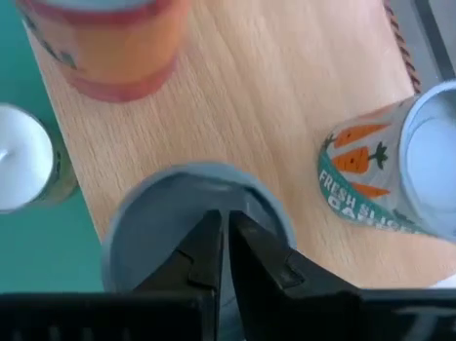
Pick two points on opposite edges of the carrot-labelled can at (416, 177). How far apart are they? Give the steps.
Physical span ≈ 5.4 cm
Opposite edges: (416, 95), (416, 233)
Apparent span = 233 - 95 = 138 px
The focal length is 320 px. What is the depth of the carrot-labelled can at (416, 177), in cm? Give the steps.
Depth = focal length · physical span / apparent span = 320 · 5.4 / 138 = 12.5 cm
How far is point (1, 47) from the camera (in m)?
0.287
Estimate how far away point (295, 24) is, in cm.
17.8
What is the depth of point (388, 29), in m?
0.187
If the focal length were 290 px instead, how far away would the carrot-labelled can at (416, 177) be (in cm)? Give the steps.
Depth = focal length · physical span / apparent span = 290 · 5.4 / 138 = 11.3 cm
